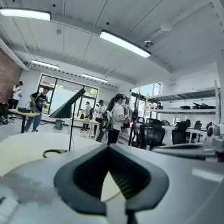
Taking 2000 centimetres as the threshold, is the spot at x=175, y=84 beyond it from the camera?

no

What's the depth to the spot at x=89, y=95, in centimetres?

478.9

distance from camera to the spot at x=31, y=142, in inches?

25.3

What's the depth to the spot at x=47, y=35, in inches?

63.7

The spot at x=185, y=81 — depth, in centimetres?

559.9

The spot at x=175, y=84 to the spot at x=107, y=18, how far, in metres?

7.093

